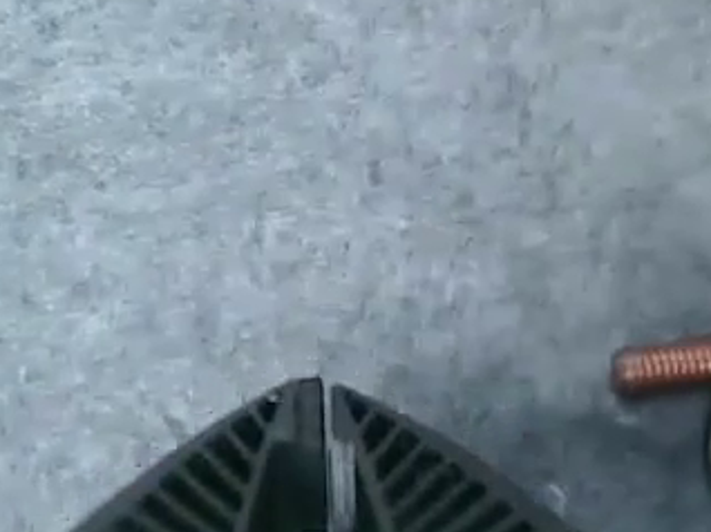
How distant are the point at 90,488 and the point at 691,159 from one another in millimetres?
104

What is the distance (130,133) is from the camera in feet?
0.506

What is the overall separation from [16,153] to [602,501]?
0.099 meters

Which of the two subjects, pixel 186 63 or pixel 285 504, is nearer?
pixel 285 504

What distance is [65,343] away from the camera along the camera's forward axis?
14.4cm

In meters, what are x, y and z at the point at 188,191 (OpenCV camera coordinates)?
(-0.025, -0.011, 0.152)

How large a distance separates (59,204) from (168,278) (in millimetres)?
20

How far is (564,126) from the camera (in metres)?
0.162

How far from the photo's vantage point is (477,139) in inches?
6.30

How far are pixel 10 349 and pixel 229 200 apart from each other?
0.037 metres

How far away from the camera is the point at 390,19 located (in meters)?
0.164

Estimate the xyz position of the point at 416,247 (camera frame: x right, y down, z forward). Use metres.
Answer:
(0.009, -0.003, 0.154)

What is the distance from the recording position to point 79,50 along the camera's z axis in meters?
0.158

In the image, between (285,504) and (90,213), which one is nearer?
(285,504)

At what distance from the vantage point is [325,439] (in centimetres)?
11.5

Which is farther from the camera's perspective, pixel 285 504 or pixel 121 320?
pixel 121 320

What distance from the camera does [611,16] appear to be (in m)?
0.169

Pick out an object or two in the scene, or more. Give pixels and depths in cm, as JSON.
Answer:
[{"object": "bench", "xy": [12, 34], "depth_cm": 15.8}]
